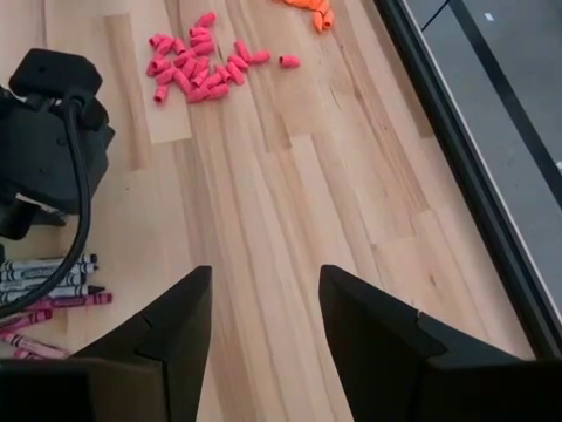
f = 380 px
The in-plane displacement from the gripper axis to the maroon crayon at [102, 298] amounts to 12 cm to the left and 12 cm down.
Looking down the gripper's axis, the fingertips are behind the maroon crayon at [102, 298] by 18 cm.
